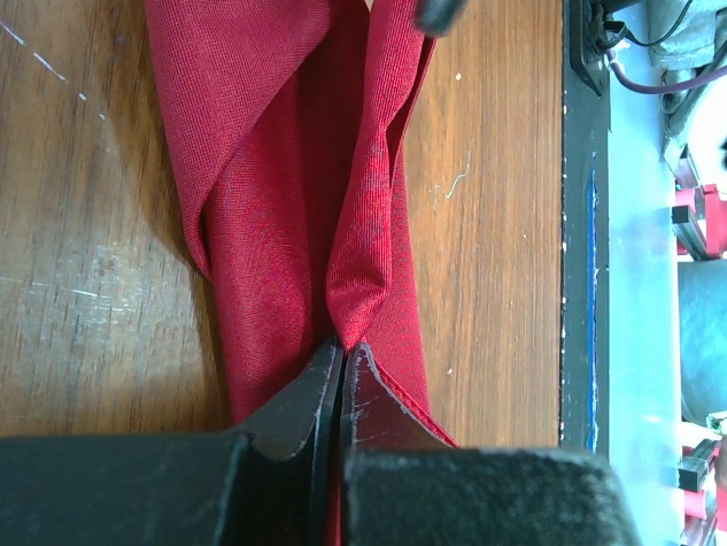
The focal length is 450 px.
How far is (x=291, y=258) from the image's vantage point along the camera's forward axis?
0.446 ft

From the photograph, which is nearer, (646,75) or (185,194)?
(185,194)

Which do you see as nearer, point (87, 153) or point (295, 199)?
point (87, 153)

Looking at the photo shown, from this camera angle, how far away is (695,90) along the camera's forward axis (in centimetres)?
66.2

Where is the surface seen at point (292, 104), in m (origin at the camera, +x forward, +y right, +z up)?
(0.140, -0.022, 0.053)

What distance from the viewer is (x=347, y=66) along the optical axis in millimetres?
145

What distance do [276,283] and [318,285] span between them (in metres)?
0.016

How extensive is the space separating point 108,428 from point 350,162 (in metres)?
0.100

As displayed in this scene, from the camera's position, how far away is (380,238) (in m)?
0.126

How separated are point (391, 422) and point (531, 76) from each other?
307 mm

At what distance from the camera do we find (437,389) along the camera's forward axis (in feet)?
0.674

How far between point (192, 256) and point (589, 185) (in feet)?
1.243

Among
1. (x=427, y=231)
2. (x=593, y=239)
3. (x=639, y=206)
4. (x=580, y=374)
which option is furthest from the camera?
(x=639, y=206)

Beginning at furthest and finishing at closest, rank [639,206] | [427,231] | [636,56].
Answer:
[636,56]
[639,206]
[427,231]

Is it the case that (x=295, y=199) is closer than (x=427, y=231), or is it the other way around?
(x=295, y=199)

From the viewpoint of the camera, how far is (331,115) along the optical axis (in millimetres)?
145

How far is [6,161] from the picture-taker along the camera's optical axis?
92 millimetres

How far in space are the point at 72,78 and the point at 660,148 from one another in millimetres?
802

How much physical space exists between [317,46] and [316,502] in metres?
0.129

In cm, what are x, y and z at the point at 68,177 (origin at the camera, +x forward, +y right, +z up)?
(10.0, -6.6, 2.1)

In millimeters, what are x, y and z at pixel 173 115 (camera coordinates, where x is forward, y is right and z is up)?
(110, -46, 38)

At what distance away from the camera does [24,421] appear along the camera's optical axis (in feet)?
0.300

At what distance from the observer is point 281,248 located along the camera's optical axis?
134 millimetres
